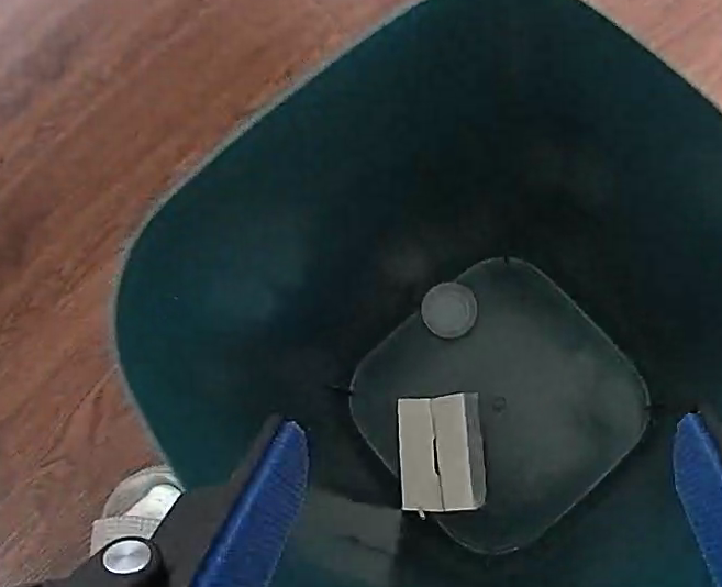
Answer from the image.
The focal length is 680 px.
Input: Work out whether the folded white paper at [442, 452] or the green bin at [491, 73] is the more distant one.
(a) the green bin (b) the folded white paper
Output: b
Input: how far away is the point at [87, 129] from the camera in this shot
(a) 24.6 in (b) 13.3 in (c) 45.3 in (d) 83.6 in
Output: a
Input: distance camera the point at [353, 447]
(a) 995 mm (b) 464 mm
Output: b
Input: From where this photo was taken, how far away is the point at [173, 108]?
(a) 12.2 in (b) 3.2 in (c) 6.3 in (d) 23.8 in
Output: d
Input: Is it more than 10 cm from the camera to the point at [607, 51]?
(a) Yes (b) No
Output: a
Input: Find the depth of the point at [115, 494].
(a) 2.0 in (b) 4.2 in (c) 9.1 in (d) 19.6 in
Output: d
